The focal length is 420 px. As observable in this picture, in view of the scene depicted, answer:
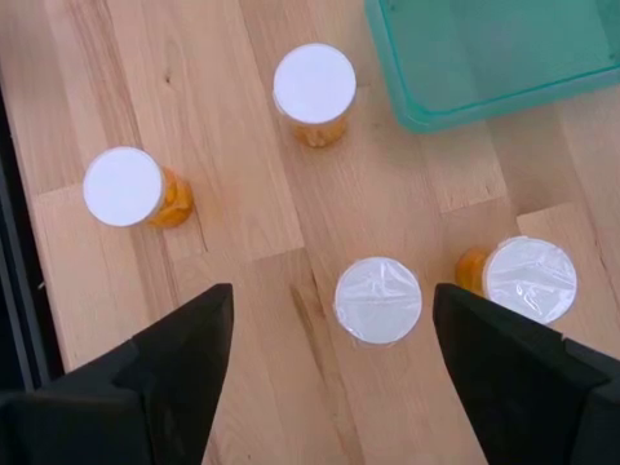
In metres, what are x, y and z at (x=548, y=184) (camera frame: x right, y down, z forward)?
(0.158, -0.032, 0.276)

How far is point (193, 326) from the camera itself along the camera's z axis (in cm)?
7.8

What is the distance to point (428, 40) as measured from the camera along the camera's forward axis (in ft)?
0.943

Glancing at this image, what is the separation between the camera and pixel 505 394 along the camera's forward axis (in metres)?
0.077

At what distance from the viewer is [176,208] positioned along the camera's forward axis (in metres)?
0.262

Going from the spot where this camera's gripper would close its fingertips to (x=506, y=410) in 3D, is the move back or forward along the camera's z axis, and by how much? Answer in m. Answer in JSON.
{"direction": "back", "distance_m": 0.032}

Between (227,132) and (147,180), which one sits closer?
(147,180)

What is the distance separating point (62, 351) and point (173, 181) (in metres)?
0.150

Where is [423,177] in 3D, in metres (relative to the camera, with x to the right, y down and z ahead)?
(0.076, -0.037, 0.281)

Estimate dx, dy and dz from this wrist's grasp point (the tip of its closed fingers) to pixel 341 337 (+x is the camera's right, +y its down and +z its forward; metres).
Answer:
(0.012, 0.051, 0.168)

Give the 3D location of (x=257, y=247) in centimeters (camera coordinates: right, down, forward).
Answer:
(-3.6, 1.0, 28.4)

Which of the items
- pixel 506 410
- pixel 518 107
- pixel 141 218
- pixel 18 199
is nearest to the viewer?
pixel 506 410

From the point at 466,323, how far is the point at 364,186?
0.199 meters

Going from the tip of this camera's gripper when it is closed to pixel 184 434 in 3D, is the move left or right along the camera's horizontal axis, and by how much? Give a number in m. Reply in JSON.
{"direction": "left", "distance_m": 0.031}

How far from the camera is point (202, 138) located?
11.49 inches

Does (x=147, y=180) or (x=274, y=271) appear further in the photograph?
(x=274, y=271)

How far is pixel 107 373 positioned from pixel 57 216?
28.1cm

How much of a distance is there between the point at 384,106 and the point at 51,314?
0.908ft

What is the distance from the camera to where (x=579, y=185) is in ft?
0.903

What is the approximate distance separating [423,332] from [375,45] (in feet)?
0.650

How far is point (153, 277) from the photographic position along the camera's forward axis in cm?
28.7

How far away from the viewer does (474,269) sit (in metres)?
0.242

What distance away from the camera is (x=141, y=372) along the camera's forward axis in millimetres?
61

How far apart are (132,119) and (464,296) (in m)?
0.274

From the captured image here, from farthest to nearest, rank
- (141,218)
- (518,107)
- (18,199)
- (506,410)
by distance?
(18,199) → (518,107) → (141,218) → (506,410)

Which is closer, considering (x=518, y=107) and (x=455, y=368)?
(x=455, y=368)

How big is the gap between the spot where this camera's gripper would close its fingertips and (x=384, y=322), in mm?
109
